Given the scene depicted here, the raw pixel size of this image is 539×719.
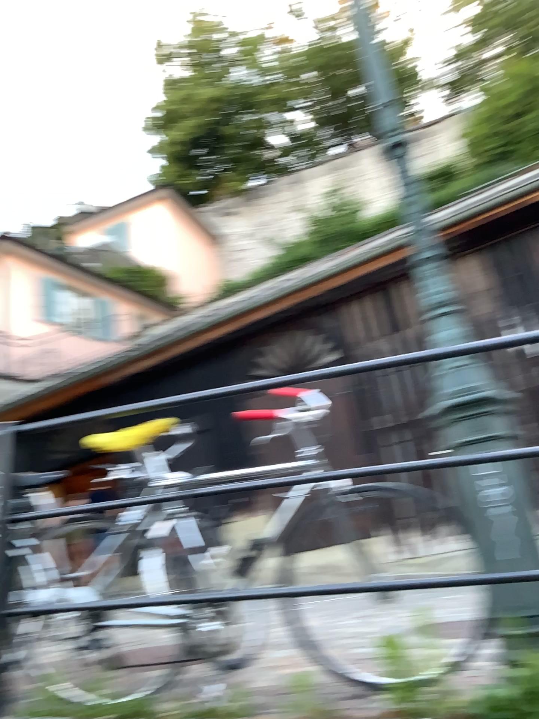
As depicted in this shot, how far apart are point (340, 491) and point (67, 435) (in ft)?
3.13

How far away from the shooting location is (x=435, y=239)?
82.5 inches

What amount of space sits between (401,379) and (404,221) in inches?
25.3

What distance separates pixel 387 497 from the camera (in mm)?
1897

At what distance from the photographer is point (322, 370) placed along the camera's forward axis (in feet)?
6.08

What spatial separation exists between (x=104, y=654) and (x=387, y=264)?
227cm

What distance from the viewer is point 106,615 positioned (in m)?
2.11

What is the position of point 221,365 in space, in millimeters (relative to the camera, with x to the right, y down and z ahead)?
(-162, 46, 2088)

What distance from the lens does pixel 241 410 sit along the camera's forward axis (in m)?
1.84

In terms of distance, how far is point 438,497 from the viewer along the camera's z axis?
1851 mm

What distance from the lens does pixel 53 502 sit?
6.55ft

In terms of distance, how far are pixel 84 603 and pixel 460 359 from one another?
1.55 meters

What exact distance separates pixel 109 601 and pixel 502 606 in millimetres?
1265

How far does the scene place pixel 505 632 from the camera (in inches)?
65.5

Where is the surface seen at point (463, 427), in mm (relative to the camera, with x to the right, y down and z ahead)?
(603, 232, 1849)

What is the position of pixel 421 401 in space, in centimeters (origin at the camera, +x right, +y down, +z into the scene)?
(48, 16, 189)

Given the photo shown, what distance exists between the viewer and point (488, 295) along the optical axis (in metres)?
1.90
